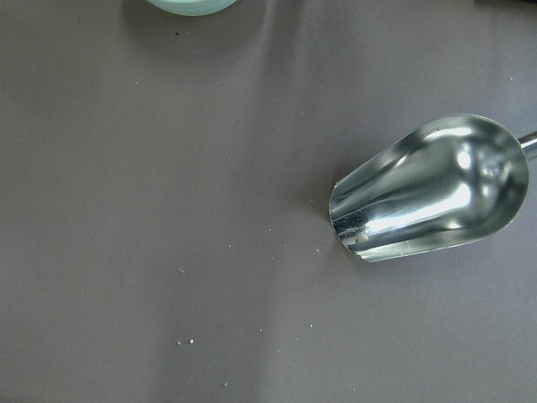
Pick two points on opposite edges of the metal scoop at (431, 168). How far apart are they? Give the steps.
Physical size: about 9.8 cm
Edge pixels: (423, 125), (447, 248)
Size in pixels = sqrt((447 - 423)^2 + (248 - 125)^2) = 125 px
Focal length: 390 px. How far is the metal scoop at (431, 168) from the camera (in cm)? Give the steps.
Distance = focal length * physical size / size in pixels = 390 * 9.8 / 125 = 30.6 cm
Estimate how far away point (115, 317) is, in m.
0.334
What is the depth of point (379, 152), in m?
0.335
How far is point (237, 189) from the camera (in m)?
0.339
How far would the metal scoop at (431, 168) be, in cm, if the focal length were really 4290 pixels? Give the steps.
Distance = focal length * physical size / size in pixels = 4290 * 9.8 / 125 = 336.3 cm
